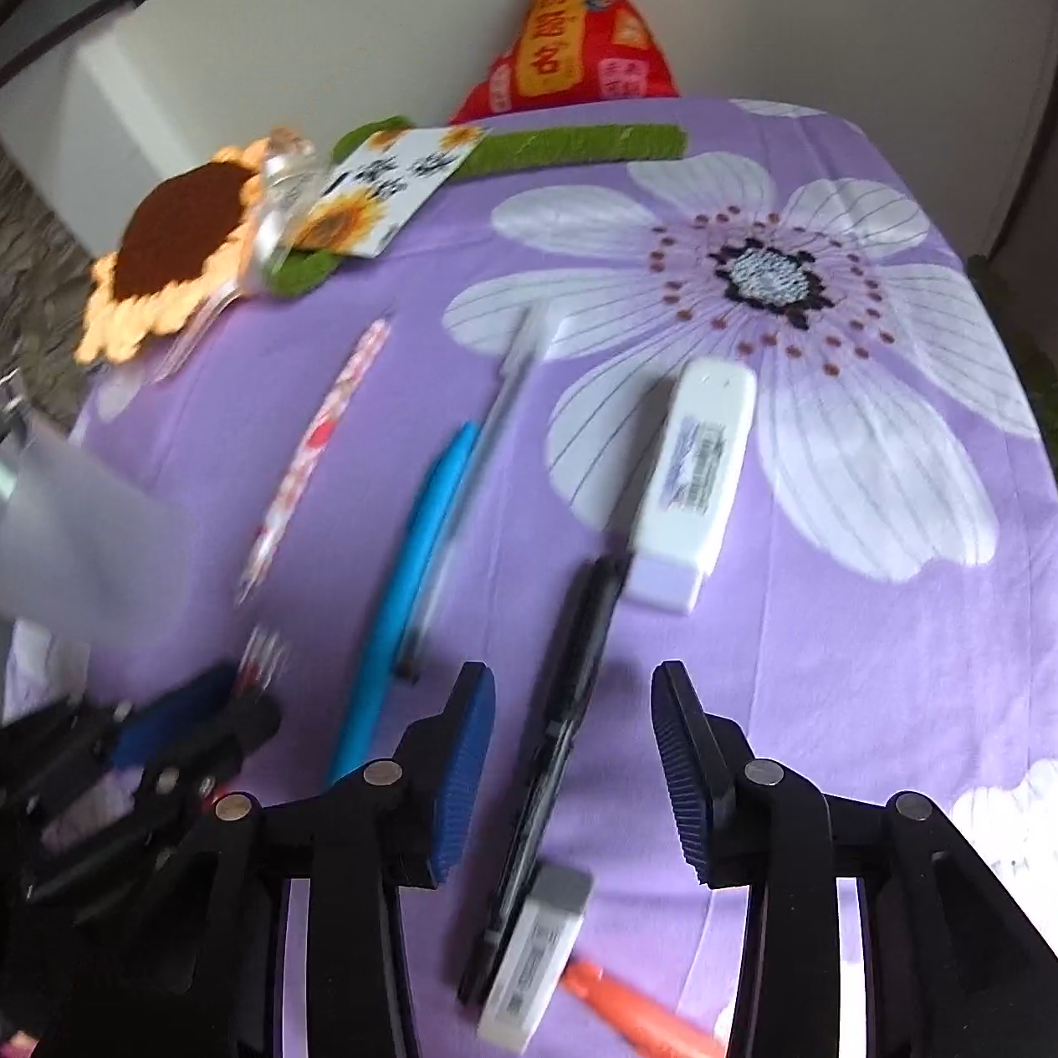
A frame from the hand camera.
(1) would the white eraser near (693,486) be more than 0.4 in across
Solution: yes
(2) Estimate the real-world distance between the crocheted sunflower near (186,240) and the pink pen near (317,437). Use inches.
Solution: 7.7
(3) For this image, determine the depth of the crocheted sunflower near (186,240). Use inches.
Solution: 8.0
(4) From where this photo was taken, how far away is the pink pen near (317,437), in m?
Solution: 0.177
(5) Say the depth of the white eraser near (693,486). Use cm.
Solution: 13.6
